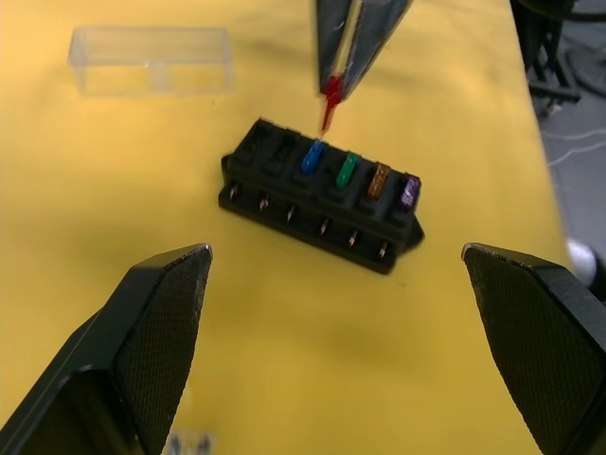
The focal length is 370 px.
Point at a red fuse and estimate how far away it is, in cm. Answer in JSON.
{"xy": [375, 187], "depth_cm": 17.0}
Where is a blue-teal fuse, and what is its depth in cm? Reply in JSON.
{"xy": [308, 166], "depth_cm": 17.6}
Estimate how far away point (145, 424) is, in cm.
6.3
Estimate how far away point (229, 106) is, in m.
0.238
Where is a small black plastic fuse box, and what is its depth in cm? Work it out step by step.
Position in the image: (365, 225)
Opposite edges: (306, 241), (340, 150)
Size in pixels = √((340 - 306)² + (241 - 150)²) = 97 px
True size ≈ 4.8 cm
Distance = focal length × true size / size in pixels = 370 × 4.8 / 97 = 18.3 cm
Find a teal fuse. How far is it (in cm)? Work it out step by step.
Position in the image: (344, 177)
Opposite edges: (339, 187), (354, 153)
Size in pixels = √((354 - 339)² + (187 - 153)²) = 37 px
True size ≈ 1.8 cm
Distance = focal length × true size / size in pixels = 370 × 1.8 / 37 = 18.0 cm
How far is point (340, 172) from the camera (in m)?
0.175
